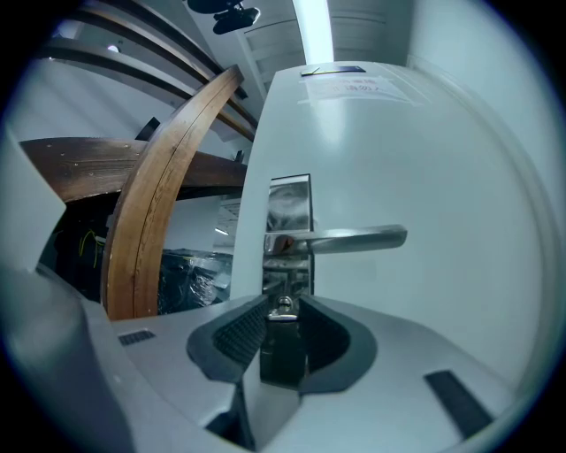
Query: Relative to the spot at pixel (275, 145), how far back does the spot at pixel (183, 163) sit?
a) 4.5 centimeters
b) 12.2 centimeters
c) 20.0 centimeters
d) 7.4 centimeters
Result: b
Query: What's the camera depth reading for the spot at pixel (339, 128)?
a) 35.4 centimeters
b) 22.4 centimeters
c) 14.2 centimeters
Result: b
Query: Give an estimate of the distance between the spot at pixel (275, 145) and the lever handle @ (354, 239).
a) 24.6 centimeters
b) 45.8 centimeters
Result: a
